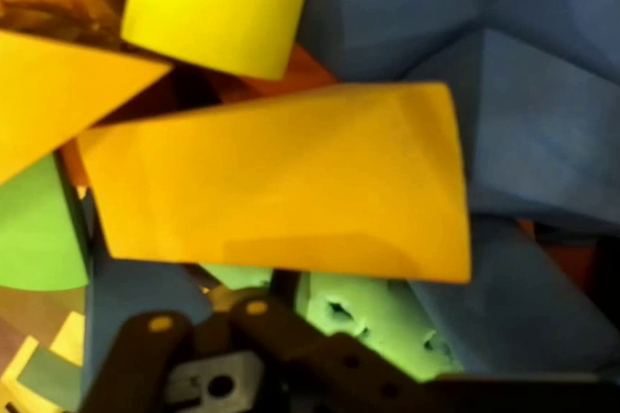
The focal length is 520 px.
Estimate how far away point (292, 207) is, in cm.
12.6
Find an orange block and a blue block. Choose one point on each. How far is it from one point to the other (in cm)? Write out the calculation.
Orange block: at (307, 180), depth ≈ 12.2 cm
Blue block: at (571, 144), depth ≈ 12.8 cm
Gap across the image ≈ 6.4 cm
Depth gap = 12.8 - 12.2 = 0.6 cm
Straight-line distance = √(gap across the image² + depth gap²) = √(6.4² + 0.6²) = 6.4 cm
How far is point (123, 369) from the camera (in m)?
0.093
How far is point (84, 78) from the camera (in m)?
0.120
